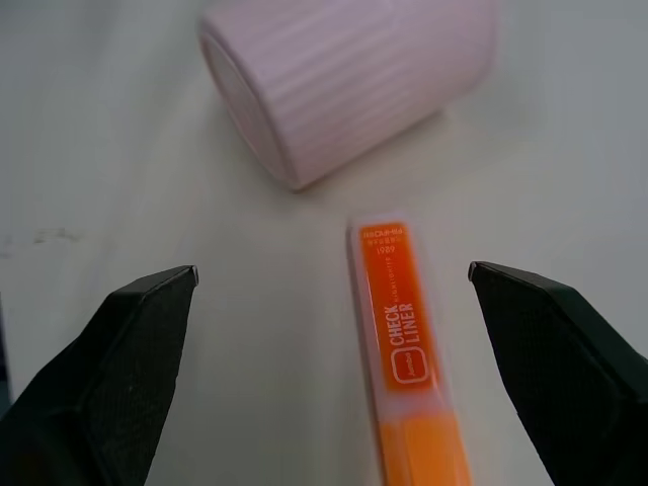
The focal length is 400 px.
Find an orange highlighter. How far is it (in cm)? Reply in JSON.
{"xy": [421, 448], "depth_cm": 11.6}
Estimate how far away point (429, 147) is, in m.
0.174
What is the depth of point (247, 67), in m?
0.123
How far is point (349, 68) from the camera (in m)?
0.130
